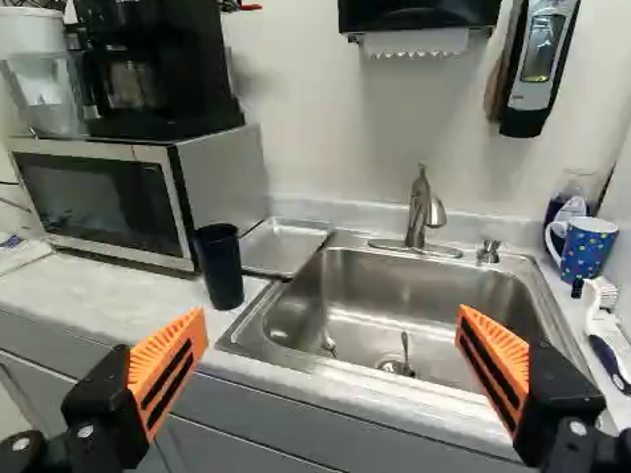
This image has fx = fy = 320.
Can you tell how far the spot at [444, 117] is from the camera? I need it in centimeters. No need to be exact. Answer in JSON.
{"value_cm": 82}
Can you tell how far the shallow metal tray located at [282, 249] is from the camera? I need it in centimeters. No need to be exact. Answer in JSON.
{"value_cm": 88}
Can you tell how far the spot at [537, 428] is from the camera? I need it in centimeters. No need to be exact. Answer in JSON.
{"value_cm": 11}
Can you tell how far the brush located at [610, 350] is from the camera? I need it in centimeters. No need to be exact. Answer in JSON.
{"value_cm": 50}
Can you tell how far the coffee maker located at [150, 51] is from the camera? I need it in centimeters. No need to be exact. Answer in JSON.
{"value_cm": 72}
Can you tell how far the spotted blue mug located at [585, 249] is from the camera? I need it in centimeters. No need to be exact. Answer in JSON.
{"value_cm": 66}
